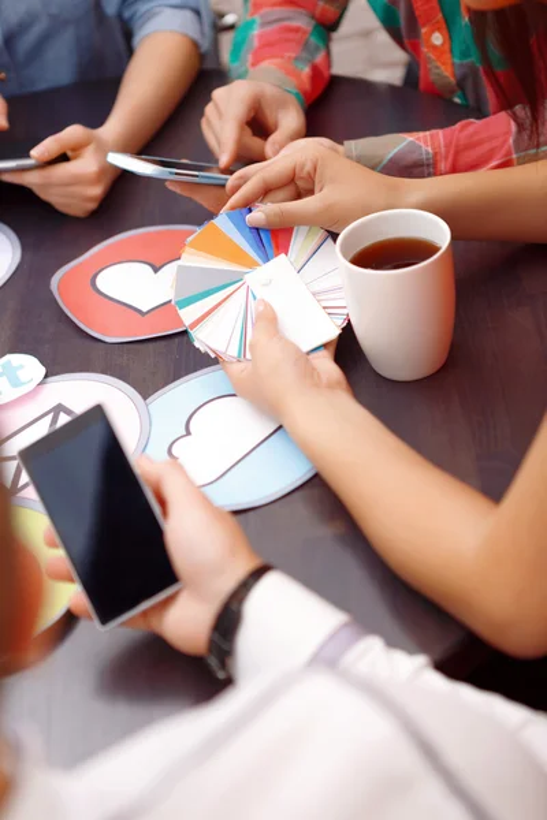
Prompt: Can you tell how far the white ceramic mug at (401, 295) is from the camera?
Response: 95.5 cm

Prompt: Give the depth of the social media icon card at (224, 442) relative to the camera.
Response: 98.4 cm

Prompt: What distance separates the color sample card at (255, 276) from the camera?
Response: 106.5 cm

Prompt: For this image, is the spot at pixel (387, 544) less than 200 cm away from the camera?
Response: yes

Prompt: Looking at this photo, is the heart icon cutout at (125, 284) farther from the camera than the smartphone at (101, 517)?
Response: yes

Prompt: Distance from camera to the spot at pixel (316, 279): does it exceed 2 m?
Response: no

